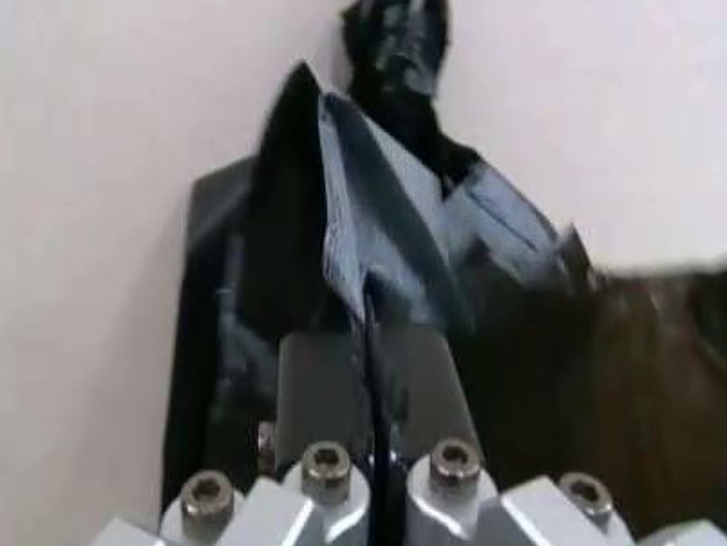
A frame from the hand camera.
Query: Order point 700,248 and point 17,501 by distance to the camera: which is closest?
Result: point 17,501
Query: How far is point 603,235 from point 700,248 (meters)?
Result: 0.142
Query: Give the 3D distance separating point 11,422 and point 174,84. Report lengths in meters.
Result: 0.242
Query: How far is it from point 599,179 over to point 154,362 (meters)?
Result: 0.439
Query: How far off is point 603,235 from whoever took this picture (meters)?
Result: 0.626
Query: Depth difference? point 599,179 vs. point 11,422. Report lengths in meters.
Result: 0.161
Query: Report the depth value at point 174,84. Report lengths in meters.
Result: 0.411
